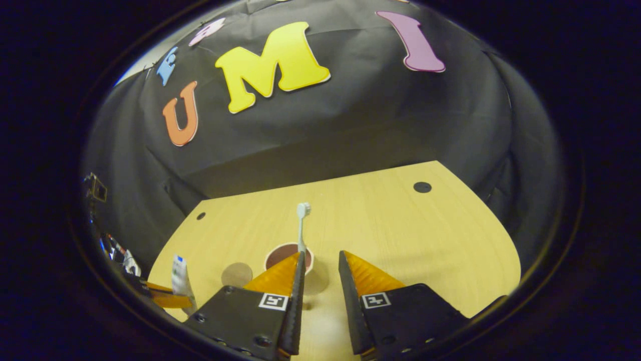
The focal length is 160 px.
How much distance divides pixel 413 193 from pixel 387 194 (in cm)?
7.3

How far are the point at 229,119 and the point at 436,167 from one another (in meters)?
0.757

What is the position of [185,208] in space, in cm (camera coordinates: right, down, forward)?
(-89.6, 17.6, 75.5)

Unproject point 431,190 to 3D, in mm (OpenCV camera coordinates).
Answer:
(297, 17, 362)

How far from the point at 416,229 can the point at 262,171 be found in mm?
539

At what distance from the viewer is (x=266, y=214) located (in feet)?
1.498

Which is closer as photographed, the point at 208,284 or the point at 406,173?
the point at 208,284

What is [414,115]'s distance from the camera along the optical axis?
1.276 feet

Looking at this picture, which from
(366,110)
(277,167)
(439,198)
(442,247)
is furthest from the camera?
(277,167)

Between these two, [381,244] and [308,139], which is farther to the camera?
[308,139]

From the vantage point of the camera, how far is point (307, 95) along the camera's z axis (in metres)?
0.407

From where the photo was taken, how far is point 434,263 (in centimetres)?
19.8

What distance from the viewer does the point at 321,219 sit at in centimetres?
38.8

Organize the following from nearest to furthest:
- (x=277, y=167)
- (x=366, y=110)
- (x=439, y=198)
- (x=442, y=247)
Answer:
(x=442, y=247)
(x=439, y=198)
(x=366, y=110)
(x=277, y=167)

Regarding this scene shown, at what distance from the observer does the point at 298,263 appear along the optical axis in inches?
4.77

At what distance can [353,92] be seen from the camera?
382mm

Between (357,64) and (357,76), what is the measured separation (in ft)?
0.151

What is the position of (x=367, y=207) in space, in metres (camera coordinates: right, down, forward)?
(0.113, 0.063, 0.381)

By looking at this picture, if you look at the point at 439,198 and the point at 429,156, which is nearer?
the point at 439,198

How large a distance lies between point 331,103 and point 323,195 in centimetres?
31.3

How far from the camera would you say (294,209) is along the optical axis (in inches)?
17.82

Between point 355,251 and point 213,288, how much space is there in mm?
342

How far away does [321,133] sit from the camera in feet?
1.551
